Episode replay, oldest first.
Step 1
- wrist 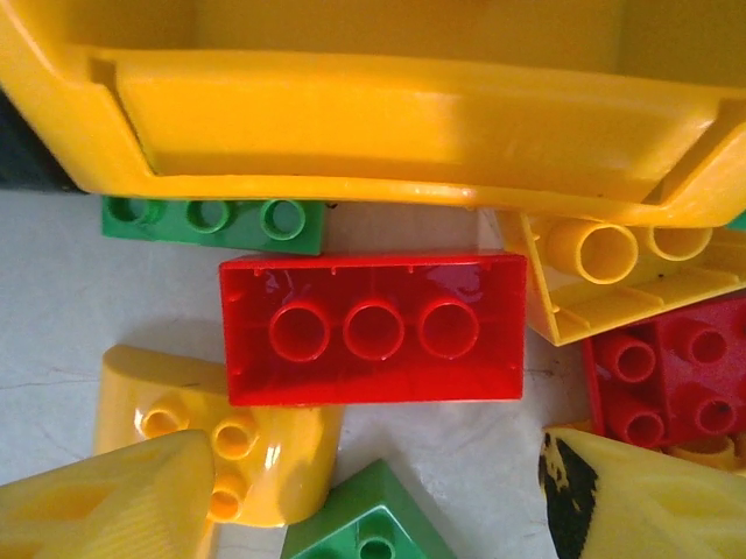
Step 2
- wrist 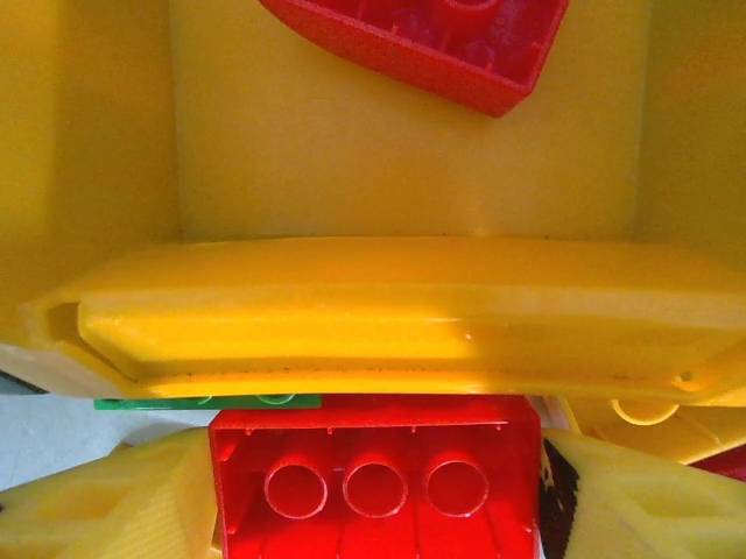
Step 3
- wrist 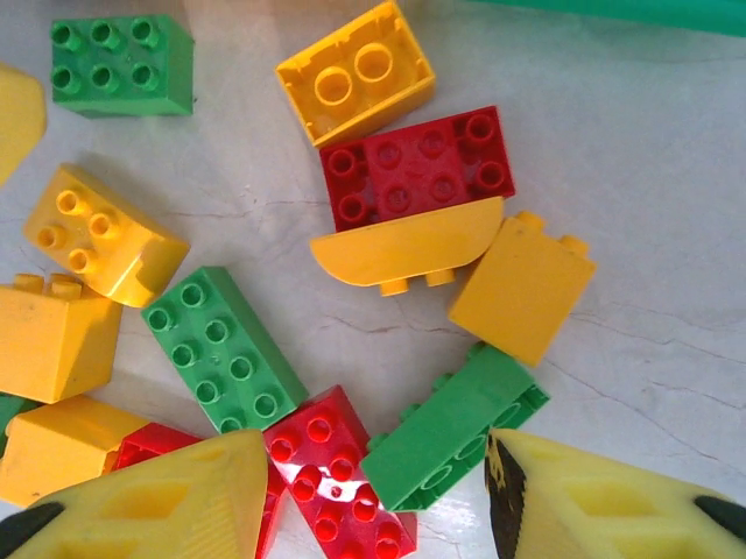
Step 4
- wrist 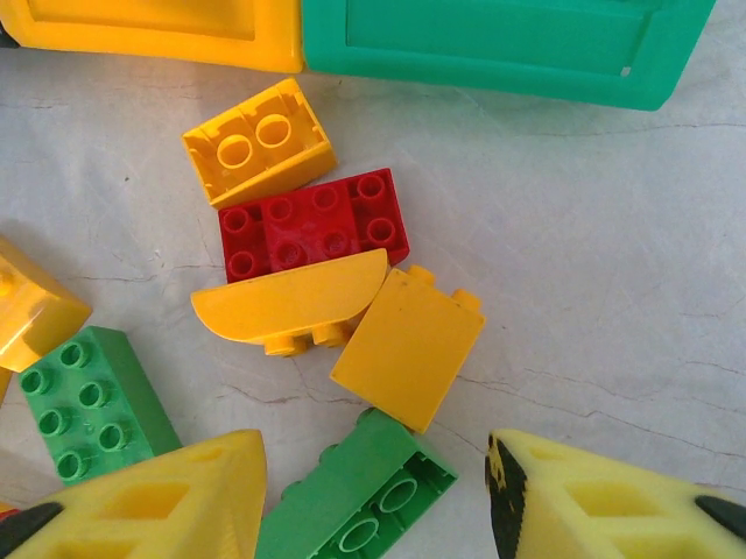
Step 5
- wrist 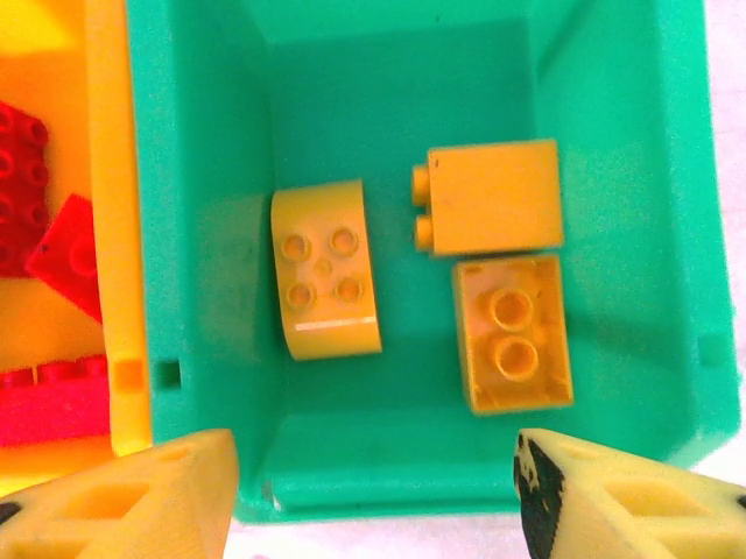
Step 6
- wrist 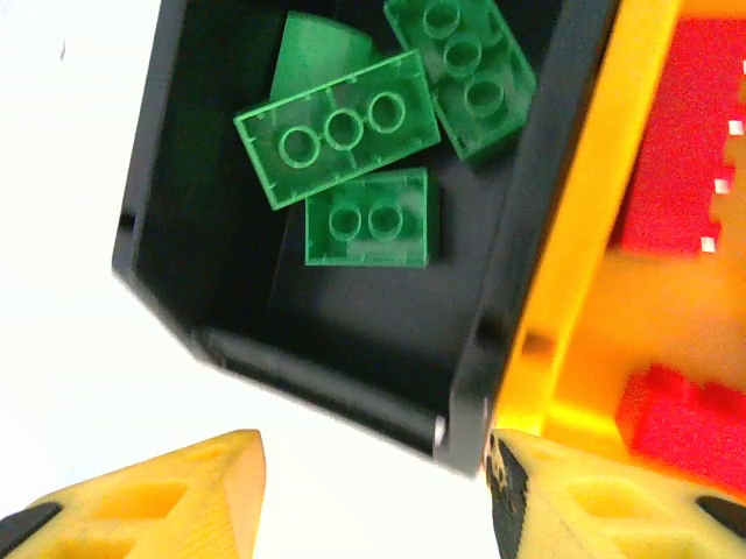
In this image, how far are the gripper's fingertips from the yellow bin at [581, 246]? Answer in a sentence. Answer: The gap between the jaw tips and the yellow bin at [581, 246] is about 6.0 cm.
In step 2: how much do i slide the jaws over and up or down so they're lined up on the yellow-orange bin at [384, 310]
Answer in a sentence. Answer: For the TCP to aim directly at the yellow-orange bin at [384, 310], the required in-plane correction is 0.1 cm right and 4.0 cm up.
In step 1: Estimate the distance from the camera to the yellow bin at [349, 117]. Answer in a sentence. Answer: Measured from the camera, the yellow bin at [349, 117] is 7.2 cm away.
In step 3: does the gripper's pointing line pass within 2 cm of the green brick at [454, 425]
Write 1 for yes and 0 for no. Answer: 0
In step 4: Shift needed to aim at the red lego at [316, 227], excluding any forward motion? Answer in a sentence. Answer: Pointing the fingers straight at the red lego at [316, 227] calls for a shift of 1.9 cm left and 1.9 cm up.
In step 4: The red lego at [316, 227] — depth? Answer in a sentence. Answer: The distance between the camera and the red lego at [316, 227] comes out to 15.8 cm.
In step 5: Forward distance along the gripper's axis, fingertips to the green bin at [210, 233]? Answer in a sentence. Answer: The green bin at [210, 233] lies ahead of the gripper tips, along the gripper axis, by 3.7 cm.
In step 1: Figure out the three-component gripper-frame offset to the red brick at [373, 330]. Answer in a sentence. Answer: For the jaws to reach the red brick at [373, 330], they need to travel 0.0 cm left, 1.8 cm up and 1.8 cm forward.
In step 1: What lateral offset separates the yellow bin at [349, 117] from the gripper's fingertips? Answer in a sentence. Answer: The lateral shift required before the jaws line up with the yellow bin at [349, 117] is 0.4 cm left.
